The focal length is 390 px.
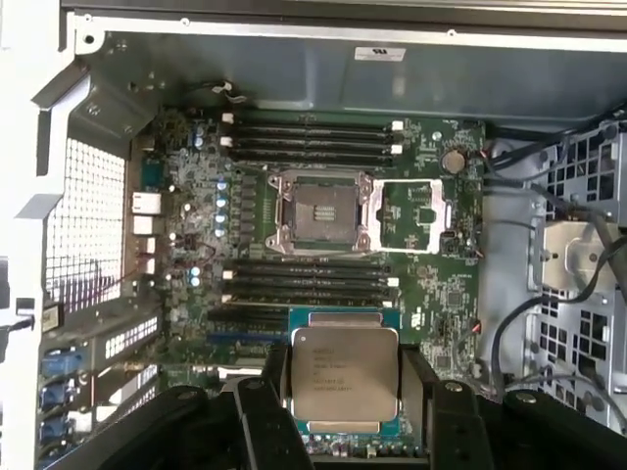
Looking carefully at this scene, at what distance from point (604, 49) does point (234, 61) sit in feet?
0.698

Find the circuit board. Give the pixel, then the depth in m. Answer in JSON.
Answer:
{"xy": [431, 284], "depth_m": 0.354}

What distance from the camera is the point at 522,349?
370mm

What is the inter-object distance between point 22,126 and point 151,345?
187mm

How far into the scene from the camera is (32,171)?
213mm

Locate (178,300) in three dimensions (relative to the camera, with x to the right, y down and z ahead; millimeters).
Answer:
(-123, 55, 352)

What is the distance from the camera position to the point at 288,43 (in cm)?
21.4

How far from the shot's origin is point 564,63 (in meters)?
0.227

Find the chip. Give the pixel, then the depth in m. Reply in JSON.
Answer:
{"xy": [345, 378], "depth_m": 0.155}

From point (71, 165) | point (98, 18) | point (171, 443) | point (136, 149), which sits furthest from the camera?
point (136, 149)

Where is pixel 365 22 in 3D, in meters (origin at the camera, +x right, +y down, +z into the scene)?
(0.027, -0.114, 0.201)

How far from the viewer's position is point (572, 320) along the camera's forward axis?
12.49 inches

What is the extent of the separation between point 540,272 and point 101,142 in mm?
328

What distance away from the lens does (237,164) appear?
1.148 feet

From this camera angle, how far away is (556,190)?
0.345 metres

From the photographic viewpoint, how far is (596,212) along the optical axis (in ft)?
0.900

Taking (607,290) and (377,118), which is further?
(377,118)

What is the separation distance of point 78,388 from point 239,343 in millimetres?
128

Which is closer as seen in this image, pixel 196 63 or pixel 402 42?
pixel 402 42
